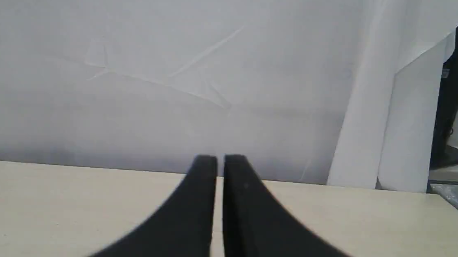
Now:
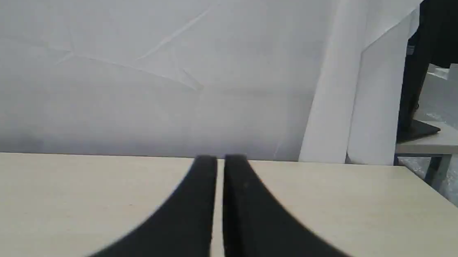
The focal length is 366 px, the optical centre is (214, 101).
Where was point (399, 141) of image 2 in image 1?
[432, 167]
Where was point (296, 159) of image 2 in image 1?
[324, 183]
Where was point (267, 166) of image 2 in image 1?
[290, 188]
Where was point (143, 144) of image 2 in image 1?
[170, 161]
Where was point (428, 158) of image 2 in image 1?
out of view
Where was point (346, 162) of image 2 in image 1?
[376, 187]
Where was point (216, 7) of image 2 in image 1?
[246, 27]
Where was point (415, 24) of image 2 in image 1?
[451, 48]
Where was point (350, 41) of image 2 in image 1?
[383, 63]
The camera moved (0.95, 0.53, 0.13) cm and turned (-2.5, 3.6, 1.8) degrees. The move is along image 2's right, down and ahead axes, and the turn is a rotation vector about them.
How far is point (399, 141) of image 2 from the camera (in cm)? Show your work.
In image 1: (432, 167)
Lens distortion: small
Corrected for the turn = (432, 167) rotated by (2.5, -3.6, -1.8) degrees = (402, 142)
Disparity in x = 402 − 399 = 3 px, too small to triangulate
Estimated depth ≈ 92.6 cm
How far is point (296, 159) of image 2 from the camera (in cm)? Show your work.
In image 1: (324, 183)
Lens distortion: small
Corrected for the turn = (324, 183) rotated by (2.5, -3.6, -1.8) degrees = (301, 162)
Disparity in x = 301 − 296 = 5 px, too small to triangulate
Estimated depth ≈ 77.6 cm
